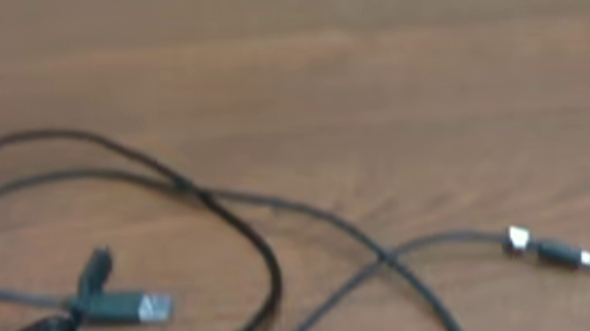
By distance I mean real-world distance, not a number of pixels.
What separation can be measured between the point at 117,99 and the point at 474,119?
276 millimetres

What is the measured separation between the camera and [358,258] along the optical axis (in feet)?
1.200

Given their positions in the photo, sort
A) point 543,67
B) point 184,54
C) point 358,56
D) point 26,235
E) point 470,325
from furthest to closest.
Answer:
point 184,54 → point 358,56 → point 543,67 → point 26,235 → point 470,325

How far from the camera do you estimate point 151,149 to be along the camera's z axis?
0.495 m

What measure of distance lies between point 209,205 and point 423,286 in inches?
5.79

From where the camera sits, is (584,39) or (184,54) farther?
(184,54)

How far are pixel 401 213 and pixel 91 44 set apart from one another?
392 mm

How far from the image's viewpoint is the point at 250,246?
390 mm

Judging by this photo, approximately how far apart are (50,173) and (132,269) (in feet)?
0.429

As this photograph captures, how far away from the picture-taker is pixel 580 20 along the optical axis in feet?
1.824

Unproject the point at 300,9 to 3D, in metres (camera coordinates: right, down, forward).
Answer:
(0.006, -0.137, 0.618)

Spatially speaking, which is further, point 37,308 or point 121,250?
point 121,250

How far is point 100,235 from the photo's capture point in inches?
16.66

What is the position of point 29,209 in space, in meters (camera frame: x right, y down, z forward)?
(-0.154, 0.025, 0.457)

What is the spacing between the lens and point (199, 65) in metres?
0.595

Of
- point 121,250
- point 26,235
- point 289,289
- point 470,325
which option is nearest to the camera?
point 470,325

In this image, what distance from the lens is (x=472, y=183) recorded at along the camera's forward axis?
39.9 cm

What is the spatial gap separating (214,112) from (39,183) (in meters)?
0.120

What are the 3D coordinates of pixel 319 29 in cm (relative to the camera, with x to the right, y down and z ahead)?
(2.3, -12.2, 62.5)

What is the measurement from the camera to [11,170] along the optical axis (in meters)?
0.501

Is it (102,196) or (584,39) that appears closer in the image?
(102,196)

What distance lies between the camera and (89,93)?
0.583 meters

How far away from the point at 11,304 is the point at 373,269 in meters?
0.181
